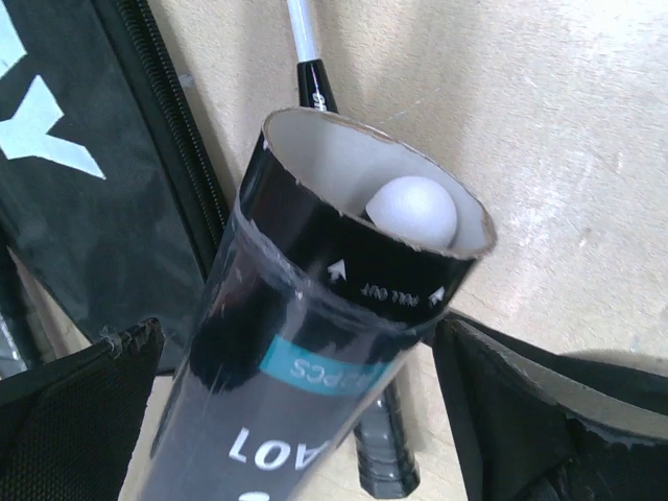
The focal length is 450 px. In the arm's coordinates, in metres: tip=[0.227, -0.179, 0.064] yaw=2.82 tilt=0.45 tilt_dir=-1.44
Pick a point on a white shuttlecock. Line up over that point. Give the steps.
White shuttlecock: at (411, 209)
Going straight down, the gripper lands at: (307, 330)
Offset right in the picture ≈ 0.031 m
Offset up in the picture ≈ 0.045 m
Picture right, in the arm's axes = (cos(yaw), sin(yaw)) = (cos(2.82), sin(2.82)) = (-0.949, 0.316)
Picture up, in the arm's axes = (-sin(yaw), cos(yaw)) = (-0.316, -0.949)
Move = offset right × picture right + offset up × picture up = 0.031 × (-0.949, 0.316) + 0.045 × (-0.316, -0.949) = (-0.044, -0.033) m
Target = tip + move = (0.227, -0.179) + (-0.044, -0.033) = (0.183, -0.212) m
Distance to move = √((-0.044)² + (-0.033)²) = 0.055 m
Lined up to begin with (within 0.02 m)? 0.055 ≥ 0.02, so no
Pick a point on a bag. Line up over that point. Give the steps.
Bag: at (40, 78)
Going straight down, the gripper lands at: (307, 330)
Offset right in the picture ≈ -0.118 m
Offset up in the picture ≈ 0.075 m
Picture right, in the arm's axes = (cos(yaw), sin(yaw)) = (cos(2.82), sin(2.82)) = (-0.949, 0.316)
Picture up, in the arm's axes = (-sin(yaw), cos(yaw)) = (-0.316, -0.949)
Move = offset right × picture right + offset up × picture up = -0.118 × (-0.949, 0.316) + 0.075 × (-0.316, -0.949) = (0.088, -0.108) m
Target = tip + move = (0.227, -0.179) + (0.088, -0.108) = (0.315, -0.287) m
Distance to move = √(0.088² + (-0.108)²) = 0.139 m
Lined up to begin with (within 0.02 m)? 0.139 ≥ 0.02, so no
